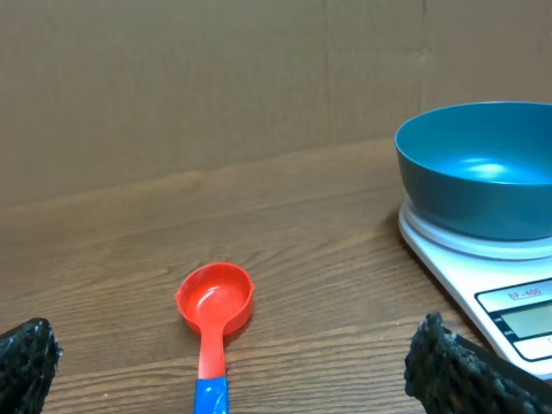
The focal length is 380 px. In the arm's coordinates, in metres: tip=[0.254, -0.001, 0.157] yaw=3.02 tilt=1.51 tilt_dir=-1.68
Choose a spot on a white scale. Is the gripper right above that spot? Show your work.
White scale: at (526, 300)
Where the gripper would land: below the image
Gap right in the image ~ 0.184 m
Gap up in the image ~ 0.129 m
Image right, in the arm's axes = (cos(yaw), sin(yaw)) = (cos(3.02), sin(3.02)) = (-0.993, 0.121)
Image up, in the arm's axes = (-sin(yaw), cos(yaw)) = (-0.121, -0.993)
Move = gap right * image right + gap up * image up = 0.184 * (-0.993, 0.121) + 0.129 * (-0.121, -0.993) = (-0.198, -0.106) m
New position = tip + move = (0.254, -0.001) + (-0.198, -0.106) = (0.056, -0.107) m
Distance to move = sqrt((-0.198)**2 + (-0.106)**2) = 0.225 m
Lined up (within 0.02 m)? 0.225 >= 0.02, so no
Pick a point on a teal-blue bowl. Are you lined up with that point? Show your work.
Teal-blue bowl: at (503, 167)
Where the gripper would land: below the image
Gap right in the image ~ 0.246 m
Gap up in the image ~ 0.272 m
Image right, in the arm's axes = (cos(yaw), sin(yaw)) = (cos(3.02), sin(3.02)) = (-0.993, 0.121)
Image up, in the arm's axes = (-sin(yaw), cos(yaw)) = (-0.121, -0.993)
Move = gap right * image right + gap up * image up = 0.246 * (-0.993, 0.121) + 0.272 * (-0.121, -0.993) = (-0.277, -0.240) m
New position = tip + move = (0.254, -0.001) + (-0.277, -0.240) = (-0.023, -0.241) m
Distance to move = sqrt((-0.277)**2 + (-0.240)**2) = 0.367 m
Lined up (within 0.02 m)? 0.367 >= 0.02, so no
